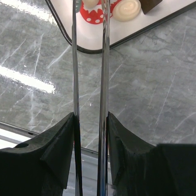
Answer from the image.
How much more distant from the viewpoint is the tray at (97, 30) than the spot at (42, 153)?
I'd say 16.1 cm.
what depth is the spot at (169, 62) at
Roughly 24.5 cm.
Estimate the camera's range to the spot at (87, 76).
Approximately 24.2 cm.
depth from camera for the spot at (43, 73)
Close to 23.7 cm.
Checking: how far is the round cream chocolate at (128, 9) from my camera right now?
21.2 cm, roughly.
the depth at the spot at (29, 12)?
Around 21.8 cm.
